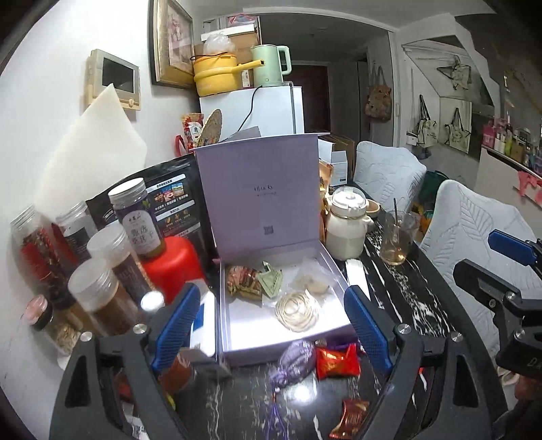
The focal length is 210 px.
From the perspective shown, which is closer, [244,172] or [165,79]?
[244,172]

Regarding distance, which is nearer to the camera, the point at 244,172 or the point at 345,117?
the point at 244,172

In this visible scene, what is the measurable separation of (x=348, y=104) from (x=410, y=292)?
337.0cm

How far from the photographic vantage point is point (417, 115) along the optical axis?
141.1 cm

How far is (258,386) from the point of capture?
0.249 m

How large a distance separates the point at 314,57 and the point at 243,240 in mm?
3681

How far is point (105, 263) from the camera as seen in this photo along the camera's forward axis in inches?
6.54

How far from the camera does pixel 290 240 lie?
0.444 meters

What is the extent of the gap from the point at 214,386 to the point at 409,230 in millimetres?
469

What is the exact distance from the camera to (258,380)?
0.846ft

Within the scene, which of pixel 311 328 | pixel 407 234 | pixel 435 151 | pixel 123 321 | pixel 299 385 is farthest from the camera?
pixel 435 151

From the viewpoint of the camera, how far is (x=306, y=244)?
45.6cm

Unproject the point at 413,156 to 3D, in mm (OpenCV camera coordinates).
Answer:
(533, -270, 602)

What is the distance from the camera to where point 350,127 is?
114.79 inches

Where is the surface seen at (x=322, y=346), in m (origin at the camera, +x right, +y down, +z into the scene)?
(0.079, 0.176, 0.270)

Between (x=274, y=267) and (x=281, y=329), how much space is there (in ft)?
0.521

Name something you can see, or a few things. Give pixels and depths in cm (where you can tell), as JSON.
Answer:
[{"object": "red wrapped packet", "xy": [337, 362], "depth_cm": 24.4}, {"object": "dark marbled counter", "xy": [413, 288], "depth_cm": 36.4}, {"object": "smaller red wrapper", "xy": [351, 418]}, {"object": "clear packet", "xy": [313, 283]}, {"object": "lilac box", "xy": [234, 325], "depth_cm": 34.6}, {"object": "shiny gold-and-red wrapper", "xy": [244, 280], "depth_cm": 39.3}]

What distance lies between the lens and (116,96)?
1.060 ft
